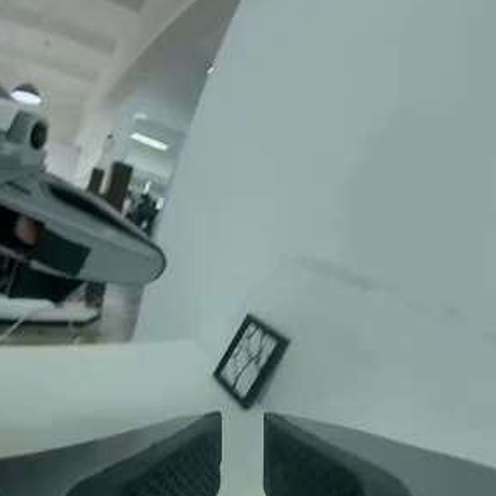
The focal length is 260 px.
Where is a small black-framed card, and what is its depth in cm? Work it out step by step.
Pixel: (250, 361)
Edge pixels: (229, 392), (269, 327)
Size in the image = sqrt((269 - 229)^2 + (392 - 327)^2) = 76 px
Real size: about 14.7 cm
Depth = focal length * real size / size in the image = 260 * 14.7 / 76 = 50.3 cm
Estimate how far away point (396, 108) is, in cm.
33.3
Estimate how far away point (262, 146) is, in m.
0.547
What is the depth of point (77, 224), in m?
0.119
